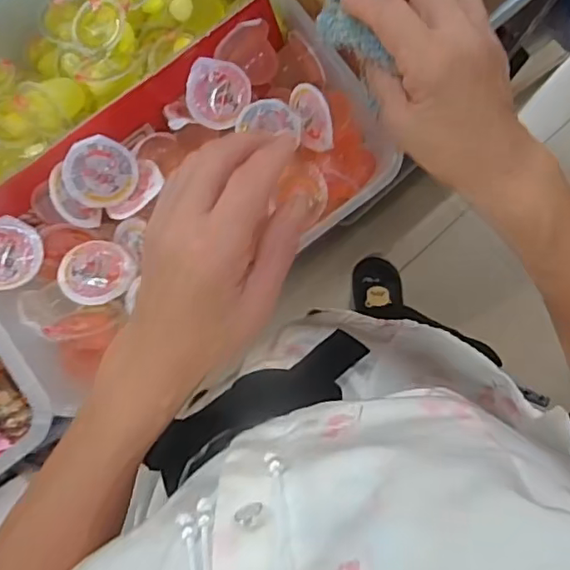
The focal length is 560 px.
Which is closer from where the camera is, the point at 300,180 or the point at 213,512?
the point at 213,512

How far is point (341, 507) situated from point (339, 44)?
0.232 metres

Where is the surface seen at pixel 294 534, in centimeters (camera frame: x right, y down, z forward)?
(0.5, 9.8, 24.9)

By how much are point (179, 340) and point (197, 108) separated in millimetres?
177

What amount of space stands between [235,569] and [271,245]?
5.66 inches

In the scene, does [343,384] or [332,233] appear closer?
[343,384]

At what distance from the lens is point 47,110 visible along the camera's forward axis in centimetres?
41.9

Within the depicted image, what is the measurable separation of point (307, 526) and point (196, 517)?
0.051 meters

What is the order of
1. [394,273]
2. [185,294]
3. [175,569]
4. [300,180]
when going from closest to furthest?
[175,569]
[185,294]
[300,180]
[394,273]

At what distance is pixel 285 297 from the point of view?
1314 millimetres

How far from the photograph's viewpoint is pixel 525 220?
0.295 meters

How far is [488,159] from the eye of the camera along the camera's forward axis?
290 millimetres

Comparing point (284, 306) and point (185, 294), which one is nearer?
point (185, 294)

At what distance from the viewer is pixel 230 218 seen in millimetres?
281

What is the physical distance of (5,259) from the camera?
41.7 centimetres

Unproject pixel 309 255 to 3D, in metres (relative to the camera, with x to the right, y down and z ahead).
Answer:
(0.061, -0.077, 1.294)

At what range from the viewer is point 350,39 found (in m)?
0.297

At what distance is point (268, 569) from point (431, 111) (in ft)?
0.728

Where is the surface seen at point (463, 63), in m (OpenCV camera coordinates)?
(0.093, -0.116, 0.270)

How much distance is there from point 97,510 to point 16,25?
36.8 centimetres

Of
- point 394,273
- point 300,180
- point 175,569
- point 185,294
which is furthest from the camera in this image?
point 394,273

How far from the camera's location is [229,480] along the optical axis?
0.279m

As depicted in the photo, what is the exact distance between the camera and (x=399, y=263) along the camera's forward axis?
1.255 m
